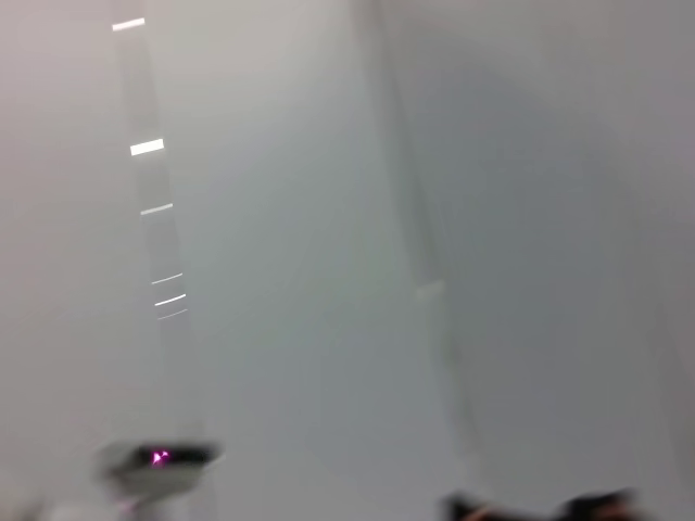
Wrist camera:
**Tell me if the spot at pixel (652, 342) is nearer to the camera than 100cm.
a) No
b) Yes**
b) Yes

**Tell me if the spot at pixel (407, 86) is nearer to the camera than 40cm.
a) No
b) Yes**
a) No

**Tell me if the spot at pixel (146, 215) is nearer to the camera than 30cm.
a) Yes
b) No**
b) No

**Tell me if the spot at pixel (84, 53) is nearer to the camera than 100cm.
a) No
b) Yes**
b) Yes

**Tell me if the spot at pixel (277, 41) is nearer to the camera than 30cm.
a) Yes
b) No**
b) No

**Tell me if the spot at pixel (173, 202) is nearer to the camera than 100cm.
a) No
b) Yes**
b) Yes

